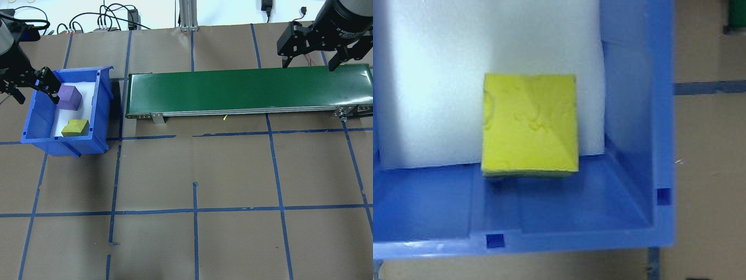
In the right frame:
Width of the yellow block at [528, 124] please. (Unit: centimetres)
5.8 centimeters.

